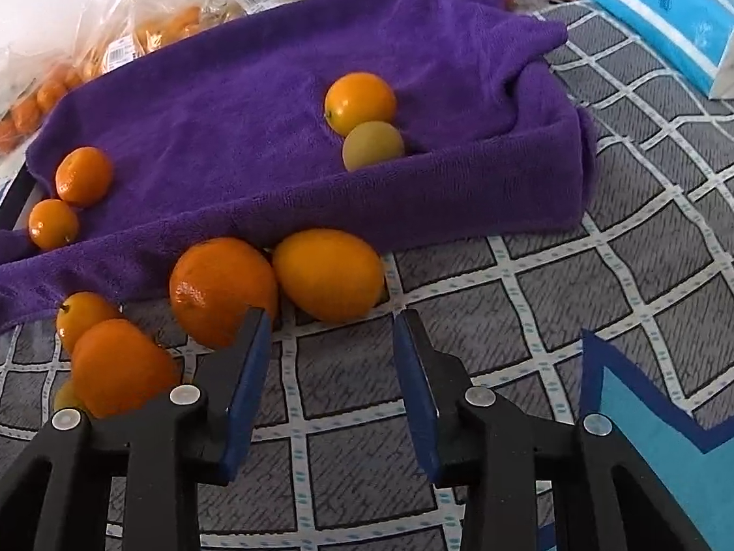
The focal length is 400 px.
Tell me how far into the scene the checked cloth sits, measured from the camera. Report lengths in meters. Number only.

0.109

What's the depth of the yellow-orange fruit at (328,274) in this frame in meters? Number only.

0.129

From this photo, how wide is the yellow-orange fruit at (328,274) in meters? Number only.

0.036

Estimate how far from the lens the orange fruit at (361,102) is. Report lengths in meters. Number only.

0.180

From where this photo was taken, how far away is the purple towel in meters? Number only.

0.245

